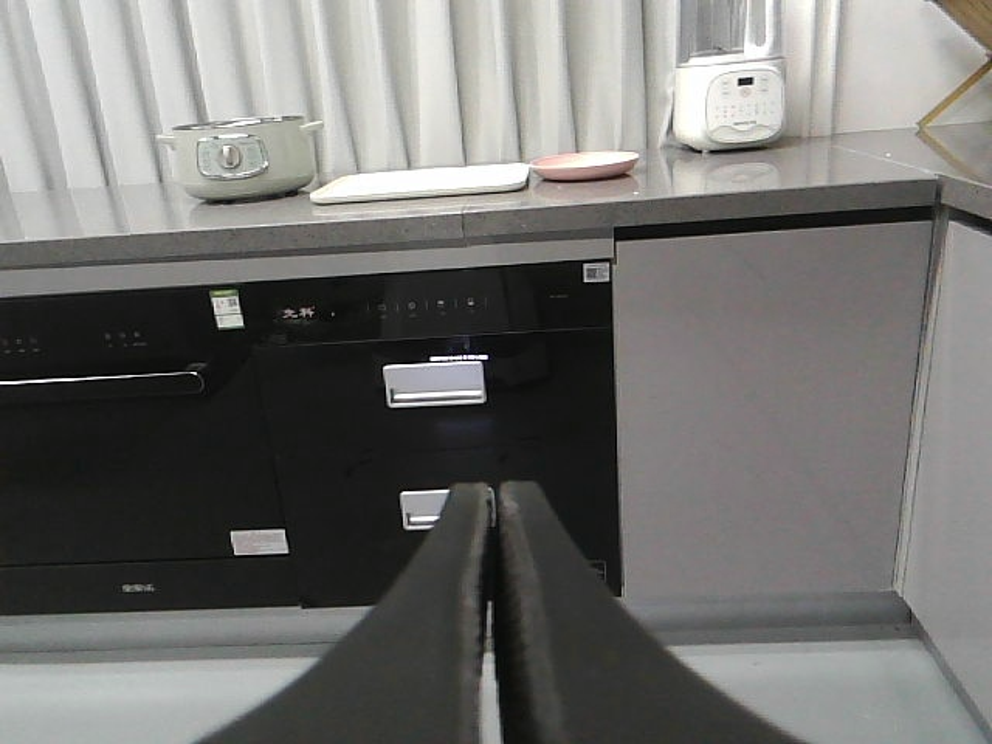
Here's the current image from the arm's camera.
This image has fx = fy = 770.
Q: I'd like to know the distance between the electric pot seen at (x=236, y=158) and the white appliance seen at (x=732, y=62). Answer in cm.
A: 93.2 centimeters
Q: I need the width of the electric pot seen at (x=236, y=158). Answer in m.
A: 0.138 meters
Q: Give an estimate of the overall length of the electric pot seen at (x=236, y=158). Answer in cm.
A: 24.1 centimeters
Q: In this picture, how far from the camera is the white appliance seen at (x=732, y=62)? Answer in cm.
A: 146.3 centimeters
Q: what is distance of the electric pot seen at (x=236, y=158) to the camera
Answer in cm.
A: 135.2 centimeters
